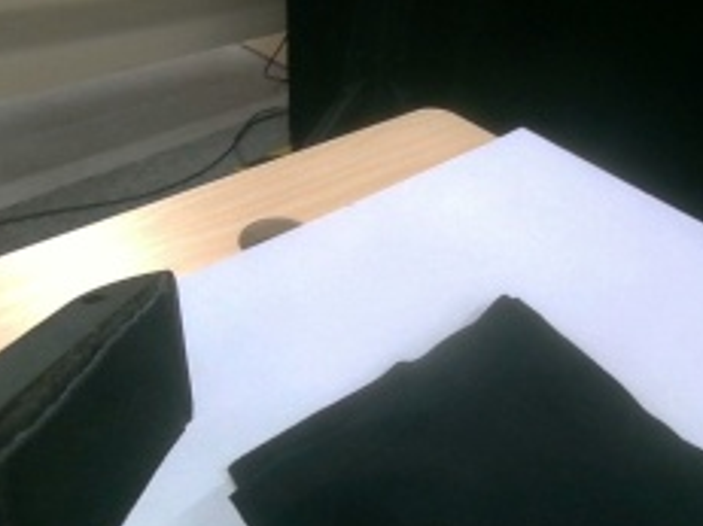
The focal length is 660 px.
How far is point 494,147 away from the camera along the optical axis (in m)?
0.54

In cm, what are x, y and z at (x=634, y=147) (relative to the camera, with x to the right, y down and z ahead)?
(44.4, -18.2, 98.5)

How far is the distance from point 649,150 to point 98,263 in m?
0.83

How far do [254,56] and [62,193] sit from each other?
0.84 m

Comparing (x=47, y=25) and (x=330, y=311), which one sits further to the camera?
(x=47, y=25)

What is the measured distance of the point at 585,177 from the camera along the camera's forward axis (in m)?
0.51

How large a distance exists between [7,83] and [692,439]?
144.0cm

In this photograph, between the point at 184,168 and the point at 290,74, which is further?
the point at 184,168

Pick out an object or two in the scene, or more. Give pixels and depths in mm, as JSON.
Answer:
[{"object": "cloth", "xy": [528, 494], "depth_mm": 281}]

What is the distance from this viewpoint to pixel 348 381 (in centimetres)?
34.5

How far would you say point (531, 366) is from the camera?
334mm

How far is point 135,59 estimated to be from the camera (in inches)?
60.30

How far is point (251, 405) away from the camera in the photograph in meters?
0.33

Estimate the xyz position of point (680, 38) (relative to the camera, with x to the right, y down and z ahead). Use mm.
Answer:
(460, -317, 867)

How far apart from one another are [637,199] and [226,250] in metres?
0.31

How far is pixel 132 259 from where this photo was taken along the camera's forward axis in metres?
0.44

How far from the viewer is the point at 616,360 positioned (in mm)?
362

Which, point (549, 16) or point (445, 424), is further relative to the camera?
point (549, 16)
